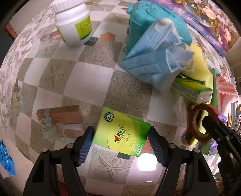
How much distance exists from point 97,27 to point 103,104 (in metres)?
0.169

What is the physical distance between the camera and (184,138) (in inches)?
5.49

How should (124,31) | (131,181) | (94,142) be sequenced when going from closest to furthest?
(94,142) → (131,181) → (124,31)

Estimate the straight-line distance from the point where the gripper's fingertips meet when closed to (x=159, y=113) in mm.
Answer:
67

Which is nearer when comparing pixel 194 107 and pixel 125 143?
pixel 125 143

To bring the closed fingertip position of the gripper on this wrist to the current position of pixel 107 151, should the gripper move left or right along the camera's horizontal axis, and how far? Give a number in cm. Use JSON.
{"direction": "left", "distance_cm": 1.9}

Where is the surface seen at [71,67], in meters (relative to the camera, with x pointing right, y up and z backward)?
(-0.081, 0.060, -0.131)

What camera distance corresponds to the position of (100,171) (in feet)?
0.390

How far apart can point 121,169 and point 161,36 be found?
182mm

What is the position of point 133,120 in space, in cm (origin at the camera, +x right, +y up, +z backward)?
(1.5, -2.0, -10.7)

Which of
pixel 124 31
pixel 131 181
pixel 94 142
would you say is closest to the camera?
pixel 94 142

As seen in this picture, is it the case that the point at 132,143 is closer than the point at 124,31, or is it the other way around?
the point at 132,143

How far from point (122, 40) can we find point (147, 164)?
0.751 feet

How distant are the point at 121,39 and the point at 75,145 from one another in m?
0.185

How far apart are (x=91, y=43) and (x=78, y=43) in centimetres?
2.5

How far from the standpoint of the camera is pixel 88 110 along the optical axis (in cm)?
12.8

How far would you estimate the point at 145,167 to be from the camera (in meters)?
0.127

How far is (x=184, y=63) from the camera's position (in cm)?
7.2

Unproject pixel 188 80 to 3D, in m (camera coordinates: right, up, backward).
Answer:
(0.108, 0.037, -0.113)

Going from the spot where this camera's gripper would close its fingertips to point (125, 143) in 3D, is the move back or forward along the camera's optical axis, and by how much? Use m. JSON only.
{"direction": "back", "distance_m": 0.029}

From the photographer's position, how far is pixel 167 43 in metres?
0.067

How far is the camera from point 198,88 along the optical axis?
0.293 feet

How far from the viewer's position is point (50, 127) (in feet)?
0.386

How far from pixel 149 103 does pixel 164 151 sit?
0.083 meters

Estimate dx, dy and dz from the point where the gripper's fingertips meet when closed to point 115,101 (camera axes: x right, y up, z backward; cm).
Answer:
(-0.7, 3.8, -0.2)

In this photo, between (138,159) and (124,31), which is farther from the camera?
(124,31)

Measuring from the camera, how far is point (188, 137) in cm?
14.1
